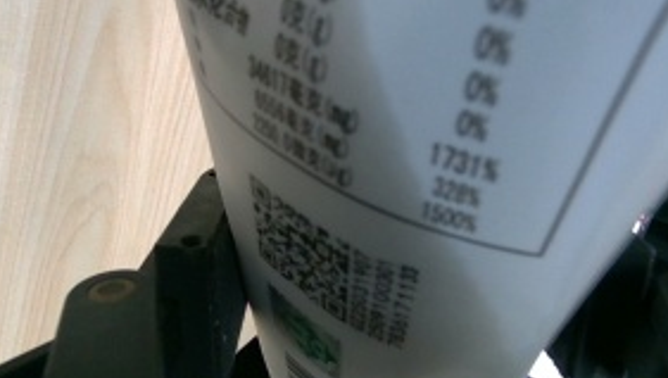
> How far away from the viewer does pixel (205, 60) sit?
59 mm
> Could you estimate how far pixel (32, 134) is from the camera?
185 mm
> how far apart pixel (117, 198) and pixel (32, 134)
64 mm
> Which object has the greater depth, pixel (467, 364) or pixel (117, 198)?
Pixel (117, 198)
> Pixel (177, 29) to pixel (205, 60), how far?
190 mm
> Quick one: depth of pixel (348, 150)?
55 mm
> If I drew a straight line from pixel (386, 257) to pixel (348, 150), how long would it be?
15 mm
